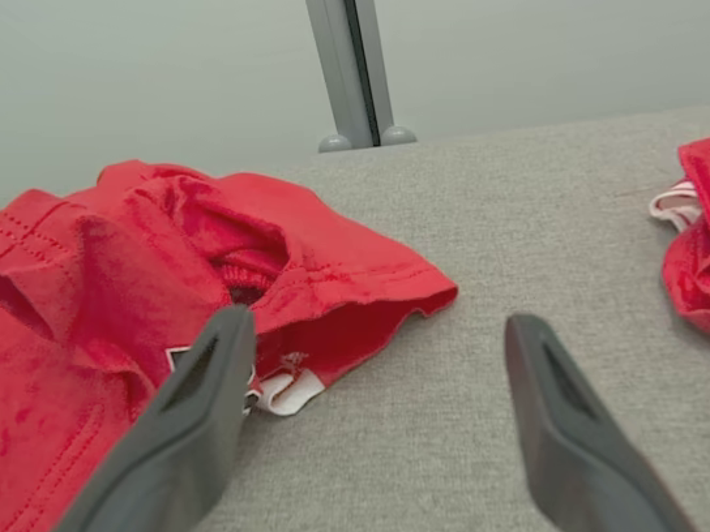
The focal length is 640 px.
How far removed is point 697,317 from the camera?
0.691 ft

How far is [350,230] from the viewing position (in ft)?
0.818

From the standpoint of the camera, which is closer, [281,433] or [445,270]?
[281,433]

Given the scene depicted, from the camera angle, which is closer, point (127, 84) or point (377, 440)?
point (377, 440)

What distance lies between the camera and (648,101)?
641 mm

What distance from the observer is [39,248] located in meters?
0.178

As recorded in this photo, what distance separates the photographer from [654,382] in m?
0.207

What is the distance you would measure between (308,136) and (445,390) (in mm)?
537

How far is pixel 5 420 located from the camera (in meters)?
0.198

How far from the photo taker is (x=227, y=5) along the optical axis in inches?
25.45

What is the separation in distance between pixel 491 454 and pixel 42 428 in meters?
0.140

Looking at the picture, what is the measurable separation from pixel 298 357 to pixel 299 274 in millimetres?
40

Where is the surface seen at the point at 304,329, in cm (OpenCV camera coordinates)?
(-1.8, 2.3, 23.6)

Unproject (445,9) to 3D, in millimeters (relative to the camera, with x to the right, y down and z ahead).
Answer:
(87, -247, 620)

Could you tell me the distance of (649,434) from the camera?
0.192 m

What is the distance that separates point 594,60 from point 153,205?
0.540 meters

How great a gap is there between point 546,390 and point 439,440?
0.411 feet

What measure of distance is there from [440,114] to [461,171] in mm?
345

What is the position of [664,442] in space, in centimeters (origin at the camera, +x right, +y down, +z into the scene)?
(9.5, 5.4, 18.9)

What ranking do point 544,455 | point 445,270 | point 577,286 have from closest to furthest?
1. point 544,455
2. point 577,286
3. point 445,270

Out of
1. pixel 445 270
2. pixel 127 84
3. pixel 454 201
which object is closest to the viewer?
pixel 445 270

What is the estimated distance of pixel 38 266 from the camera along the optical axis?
17.3 centimetres

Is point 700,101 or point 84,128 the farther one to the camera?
point 84,128
